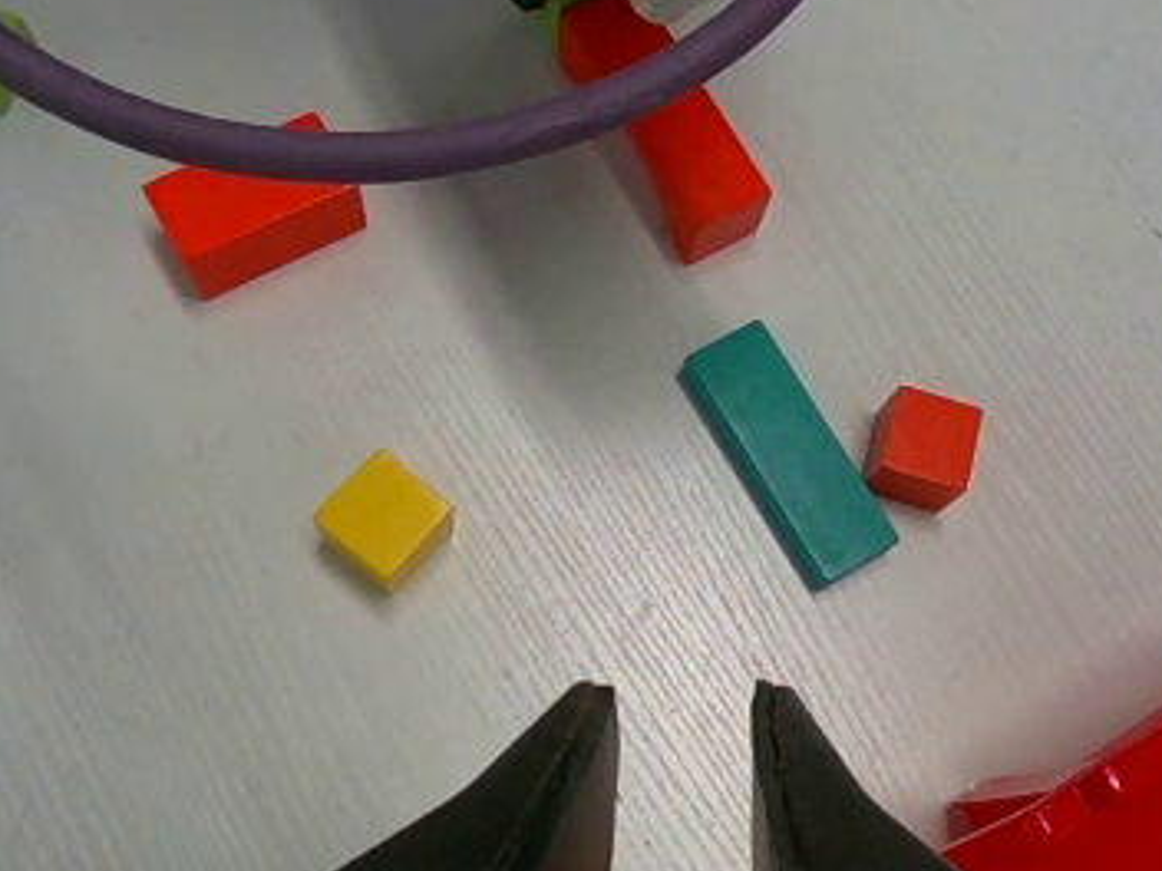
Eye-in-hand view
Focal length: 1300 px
The real width of the teal block @ (741, 381) is roughly 2.7 cm.
The distance from the red block @ (232, 225) to the teal block @ (741, 381) is 14.0 cm.
From the look of it, the red block @ (232, 225) is 33.4 cm from the camera.
Measured along its longest side, the teal block @ (741, 381) is about 7.4 cm.
